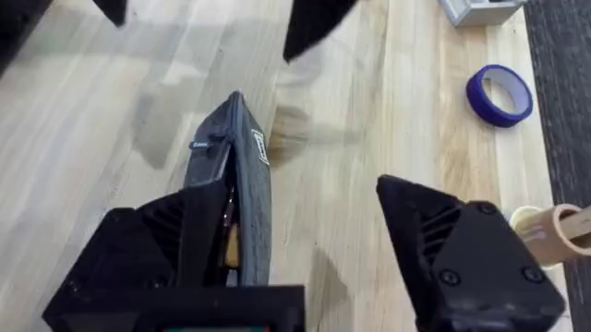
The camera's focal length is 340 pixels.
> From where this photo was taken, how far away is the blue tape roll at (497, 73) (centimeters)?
approximately 52.0 cm
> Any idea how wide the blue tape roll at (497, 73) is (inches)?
approximately 3.6 in
